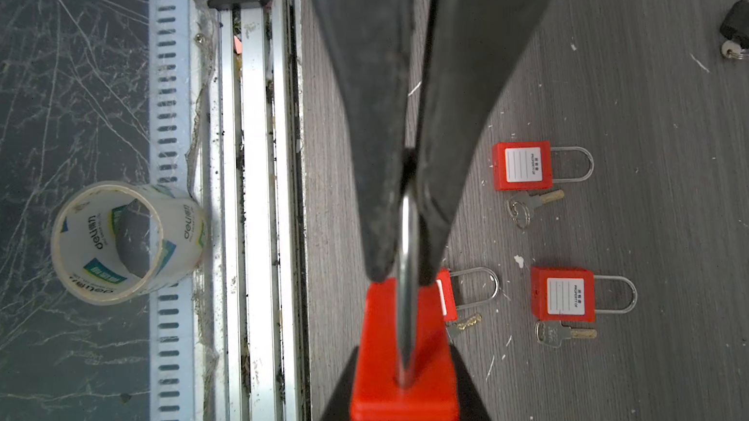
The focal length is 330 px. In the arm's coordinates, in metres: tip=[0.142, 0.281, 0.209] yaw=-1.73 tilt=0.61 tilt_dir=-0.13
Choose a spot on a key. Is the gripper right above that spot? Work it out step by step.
Key: pixel (552, 332)
Spot straight below the gripper: (399, 360)
Error right in the image ≈ 0.128 m
Error up in the image ≈ -0.052 m (measured parallel to the ground, though from here the point appears above the landing spot)
Image right, in the arm's axes = (cos(yaw), sin(yaw)) = (cos(-1.73), sin(-1.73)) = (-0.159, -0.987)
Image up, in the arm's axes = (-sin(yaw), cos(yaw)) = (0.987, -0.159)
Move = error right × image right + error up × image up = 0.128 × (-0.159, -0.987) + (-0.052) × (0.987, -0.159) = (-0.072, -0.118) m
New position = tip + move = (0.142, 0.281) + (-0.072, -0.118) = (0.070, 0.163) m
Distance to move = √((-0.072)² + (-0.118)²) = 0.138 m
Lined up (within 0.02 m)? 0.138 ≥ 0.02, so no
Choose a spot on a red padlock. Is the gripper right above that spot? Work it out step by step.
Red padlock: pixel (561, 287)
Spot straight below the gripper: (399, 360)
Error right in the image ≈ 0.129 m
Error up in the image ≈ -0.014 m (measured parallel to the ground, though from here the point appears above the landing spot)
Image right, in the arm's axes = (cos(yaw), sin(yaw)) = (cos(-1.73), sin(-1.73)) = (-0.159, -0.987)
Image up, in the arm's axes = (-sin(yaw), cos(yaw)) = (0.987, -0.159)
Move = error right × image right + error up × image up = 0.129 × (-0.159, -0.987) + (-0.014) × (0.987, -0.159) = (-0.034, -0.125) m
New position = tip + move = (0.142, 0.281) + (-0.034, -0.125) = (0.108, 0.156) m
Distance to move = √((-0.034)² + (-0.125)²) = 0.130 m
Lined up (within 0.02 m)? 0.130 ≥ 0.02, so no
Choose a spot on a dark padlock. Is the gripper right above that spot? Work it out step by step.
Dark padlock: pixel (745, 21)
Spot straight below the gripper: (399, 360)
Error right in the image ≈ 0.308 m
Error up in the image ≈ 0.204 m
Image right, in the arm's axes = (cos(yaw), sin(yaw)) = (cos(-1.73), sin(-1.73)) = (-0.159, -0.987)
Image up, in the arm's axes = (-sin(yaw), cos(yaw)) = (0.987, -0.159)
Move = error right × image right + error up × image up = 0.308 × (-0.159, -0.987) + 0.204 × (0.987, -0.159) = (0.152, -0.336) m
New position = tip + move = (0.142, 0.281) + (0.152, -0.336) = (0.294, -0.055) m
Distance to move = √(0.152² + (-0.336)²) = 0.369 m
Lined up (within 0.02 m)? 0.369 ≥ 0.02, so no
